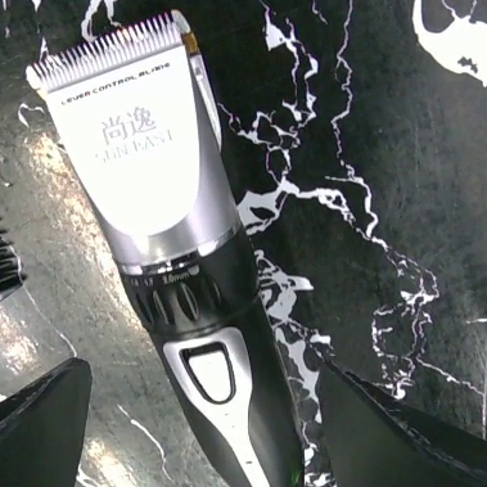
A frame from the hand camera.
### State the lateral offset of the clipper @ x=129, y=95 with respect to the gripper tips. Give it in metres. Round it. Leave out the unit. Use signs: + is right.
-0.02

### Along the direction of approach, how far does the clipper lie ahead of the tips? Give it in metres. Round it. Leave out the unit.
0.04

